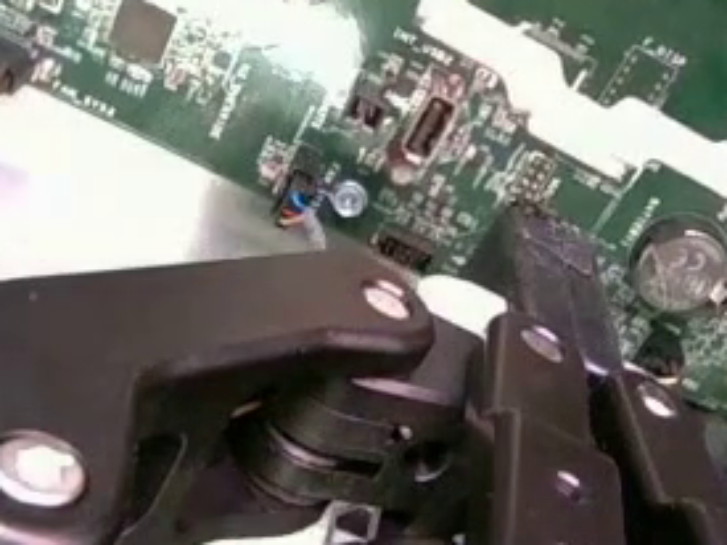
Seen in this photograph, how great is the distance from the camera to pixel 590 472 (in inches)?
3.77

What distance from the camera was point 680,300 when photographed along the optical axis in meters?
0.226

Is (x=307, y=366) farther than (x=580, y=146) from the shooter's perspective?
No

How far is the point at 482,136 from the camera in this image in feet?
0.716

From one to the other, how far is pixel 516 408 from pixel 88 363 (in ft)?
0.142

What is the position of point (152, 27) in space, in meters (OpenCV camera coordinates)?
(-0.041, -0.048, 0.213)

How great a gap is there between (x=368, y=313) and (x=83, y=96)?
0.130 metres

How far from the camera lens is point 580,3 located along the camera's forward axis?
203 millimetres

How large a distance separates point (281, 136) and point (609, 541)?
5.87 inches

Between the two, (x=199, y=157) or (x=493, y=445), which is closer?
(x=493, y=445)

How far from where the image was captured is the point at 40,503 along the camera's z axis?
69mm

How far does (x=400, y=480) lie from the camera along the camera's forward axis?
0.114 meters

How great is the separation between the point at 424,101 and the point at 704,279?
0.074 meters

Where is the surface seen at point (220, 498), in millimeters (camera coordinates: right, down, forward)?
(-14, 23, 106)

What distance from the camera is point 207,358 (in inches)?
3.61

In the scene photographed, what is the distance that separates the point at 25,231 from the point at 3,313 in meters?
0.176

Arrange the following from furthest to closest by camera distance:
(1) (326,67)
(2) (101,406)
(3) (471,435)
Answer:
(1) (326,67)
(3) (471,435)
(2) (101,406)

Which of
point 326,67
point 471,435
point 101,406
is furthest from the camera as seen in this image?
point 326,67

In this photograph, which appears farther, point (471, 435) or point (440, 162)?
point (440, 162)

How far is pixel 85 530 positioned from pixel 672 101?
6.76 inches

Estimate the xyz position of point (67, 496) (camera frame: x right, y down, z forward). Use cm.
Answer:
(-2.0, 1.5, 7.0)

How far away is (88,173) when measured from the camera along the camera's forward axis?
0.802ft

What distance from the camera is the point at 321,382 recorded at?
0.347 ft
